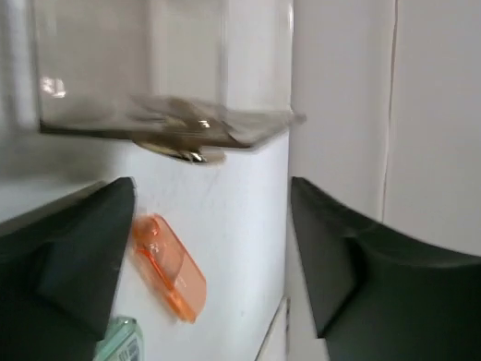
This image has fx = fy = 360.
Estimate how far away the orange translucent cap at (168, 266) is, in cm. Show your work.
True span ~ 2.6 cm
Edge pixels: (146, 282), (188, 253)
Span in pixels = sqrt((188 - 146)**2 + (282 - 253)**2) = 51 px
Distance = focal length * true span / span in pixels = 360 * 2.6 / 51 = 18.4 cm
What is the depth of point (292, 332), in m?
0.579
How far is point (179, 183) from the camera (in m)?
0.209
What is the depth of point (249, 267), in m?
0.363
